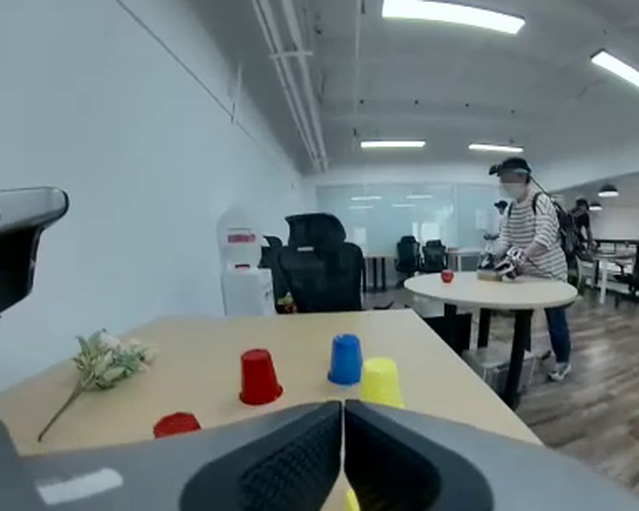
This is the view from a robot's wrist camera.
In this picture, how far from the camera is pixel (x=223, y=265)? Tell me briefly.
Estimated at 5.8 ft.
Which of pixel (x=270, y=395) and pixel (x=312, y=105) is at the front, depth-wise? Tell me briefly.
Pixel (x=270, y=395), by the look of it.
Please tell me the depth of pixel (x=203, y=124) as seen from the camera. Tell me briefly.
Approximately 5.2 ft.
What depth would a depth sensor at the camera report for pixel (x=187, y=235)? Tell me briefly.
Looks like 4.6 ft.
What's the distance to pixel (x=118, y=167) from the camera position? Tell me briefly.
I'd estimate 2.9 ft.
